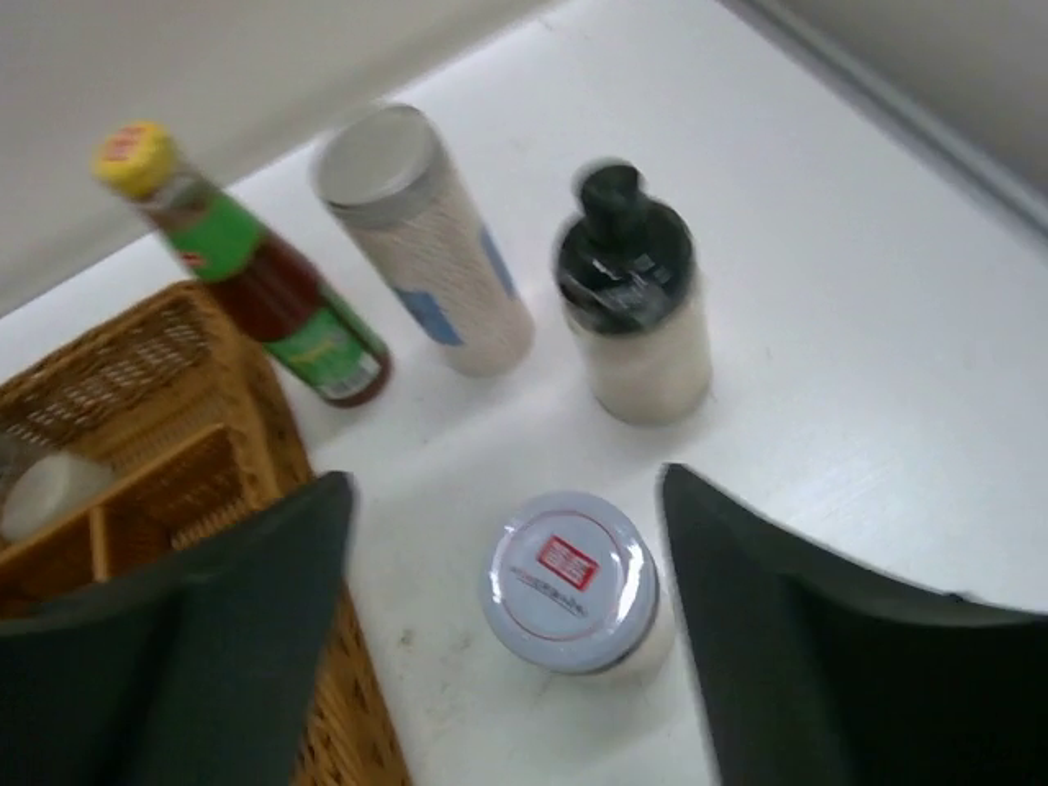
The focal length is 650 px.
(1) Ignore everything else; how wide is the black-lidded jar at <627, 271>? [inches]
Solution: 2.2 inches
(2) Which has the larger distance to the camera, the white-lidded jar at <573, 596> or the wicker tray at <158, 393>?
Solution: The wicker tray
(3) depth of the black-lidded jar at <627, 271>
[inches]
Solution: 9.8 inches
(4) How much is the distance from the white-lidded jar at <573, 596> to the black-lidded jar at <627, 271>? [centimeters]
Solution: 12.3 centimeters
